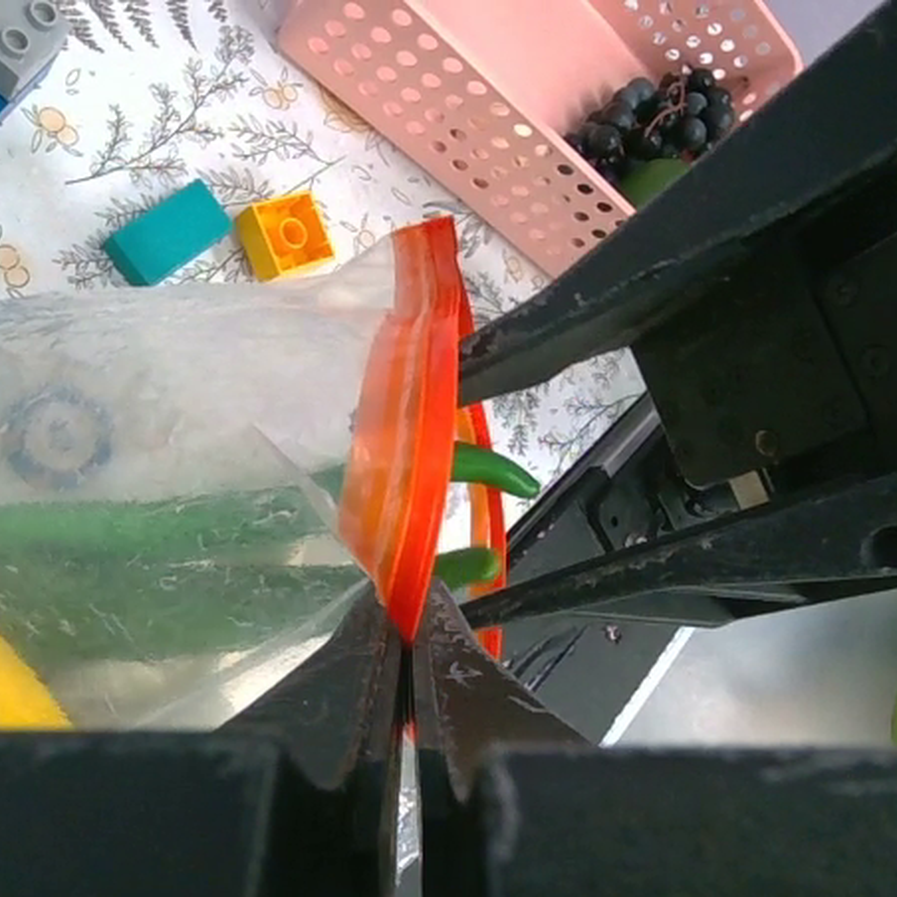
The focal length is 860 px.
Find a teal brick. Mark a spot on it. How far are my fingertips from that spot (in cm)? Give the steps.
Where the fingertips would meet: at (406, 593), depth ≈ 14.9 cm
Teal brick: at (183, 227), depth ≈ 35.0 cm
Forward = object depth − fingertip depth = 35.0 − 14.9 = 20.1 cm
Right of the fingertips ≈ -9.5 cm
Down from the fingertips ≈ -12.5 cm
Total distance = √(forward² + right² + down²) = √(20.1² + (-9.5)² + (-12.5)²) = 25.5 cm
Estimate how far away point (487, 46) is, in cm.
47.9
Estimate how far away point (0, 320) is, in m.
0.309
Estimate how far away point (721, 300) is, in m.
0.181
